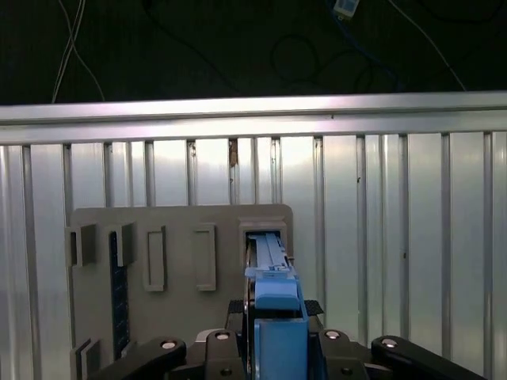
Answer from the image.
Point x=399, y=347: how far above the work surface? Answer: 7.5 inches
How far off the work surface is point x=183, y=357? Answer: 7.7 inches
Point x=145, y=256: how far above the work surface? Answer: 0.7 inches
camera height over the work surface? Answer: 11.7 inches
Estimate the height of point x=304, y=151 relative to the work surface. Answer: 0.0 inches
